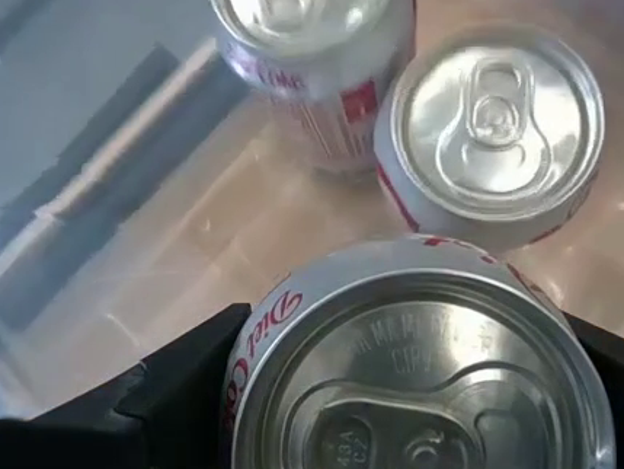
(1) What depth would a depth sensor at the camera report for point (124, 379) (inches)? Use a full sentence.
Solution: Point (124, 379) has a depth from the camera of 2.8 inches.
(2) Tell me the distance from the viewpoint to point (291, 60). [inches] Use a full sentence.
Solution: The z-distance from the camera to point (291, 60) is 5.4 inches.
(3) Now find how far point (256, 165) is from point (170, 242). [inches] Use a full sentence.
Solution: In the real scene, point (170, 242) and point (256, 165) are separated by 2.5 inches, point to point.
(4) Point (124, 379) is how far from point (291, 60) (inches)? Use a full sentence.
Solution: The 3D distance between point (291, 60) and point (124, 379) comes to 3.9 inches.
